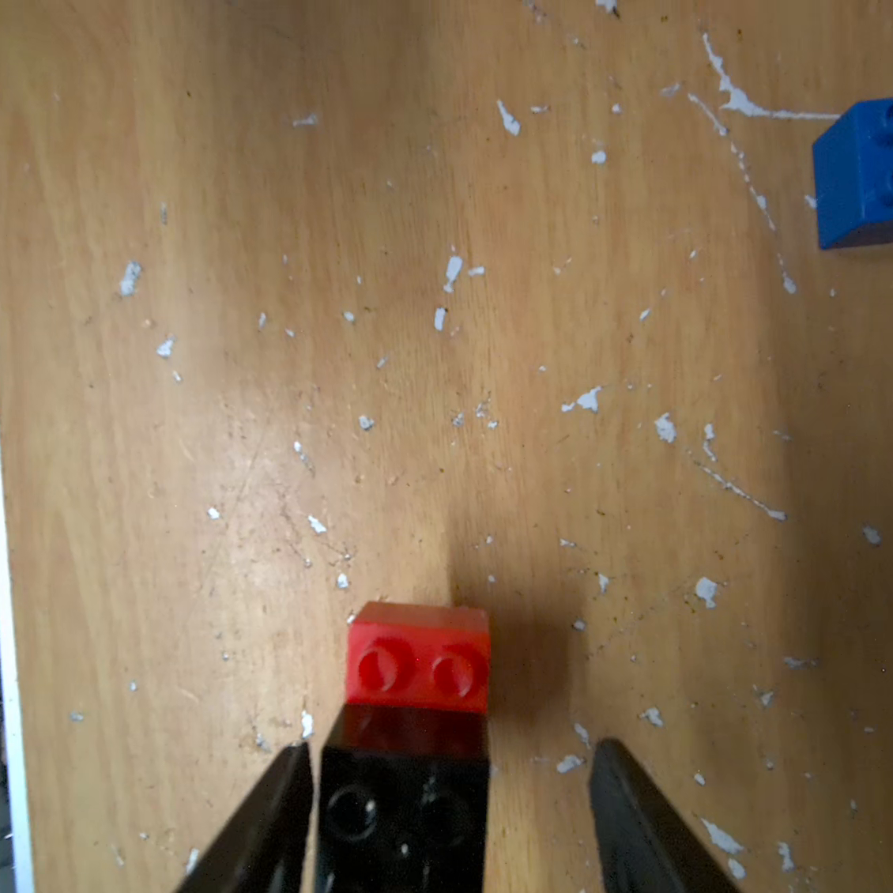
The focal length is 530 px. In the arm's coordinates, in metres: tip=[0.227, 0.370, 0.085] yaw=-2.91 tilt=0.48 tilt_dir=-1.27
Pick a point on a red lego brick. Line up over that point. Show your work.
Red lego brick: pixel (418, 665)
Going straight down, the gripper lands at: (440, 773)
Offset right in the image ≈ -0.005 m
Offset up in the image ≈ 0.014 m
Image right, in the arm's axes = (cos(yaw), sin(yaw)) = (cos(-2.91), sin(-2.91)) = (-0.973, -0.230)
Image up, in the arm's axes = (-sin(yaw), cos(yaw)) = (0.230, -0.973)
Move = offset right × image right + offset up × image up = -0.005 × (-0.973, -0.230) + 0.014 × (0.230, -0.973) = (0.008, -0.012) m
New position = tip + move = (0.227, 0.370) + (0.008, -0.012) = (0.235, 0.358) m
Length of the move = √(0.008² + (-0.012)²) = 0.014 m
Lined up before moving (within 0.02 m)? 0.014 < 0.02, so yes
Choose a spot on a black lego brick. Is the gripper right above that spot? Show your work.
Black lego brick: pixel (404, 829)
Going straight down, the gripper lands at: (440, 773)
Offset right in the image ≈ -0.005 m
Offset up in the image ≈ -0.006 m
Image right, in the arm's axes = (cos(yaw), sin(yaw)) = (cos(-2.91), sin(-2.91)) = (-0.973, -0.230)
Image up, in the arm's axes = (-sin(yaw), cos(yaw)) = (0.230, -0.973)
Move = offset right × image right + offset up × image up = -0.005 × (-0.973, -0.230) + (-0.006) × (0.230, -0.973) = (0.003, 0.007) m
New position = tip + move = (0.227, 0.370) + (0.003, 0.007) = (0.230, 0.377) m
Length of the move = √(0.003² + 0.007²) = 0.008 m
Lined up (within 0.02 m)? 0.008 < 0.02, so yes
